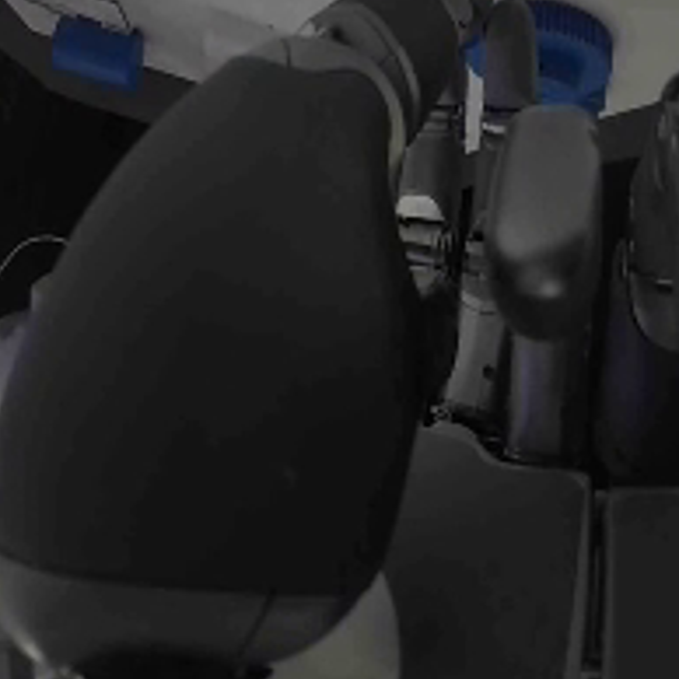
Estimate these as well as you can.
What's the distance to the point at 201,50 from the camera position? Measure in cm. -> 27.6 cm
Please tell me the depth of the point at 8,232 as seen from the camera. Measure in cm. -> 133.7 cm
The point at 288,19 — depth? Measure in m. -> 0.200 m
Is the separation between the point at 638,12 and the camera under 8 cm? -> no
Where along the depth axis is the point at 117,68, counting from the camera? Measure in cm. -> 26.1 cm
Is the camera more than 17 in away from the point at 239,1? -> no
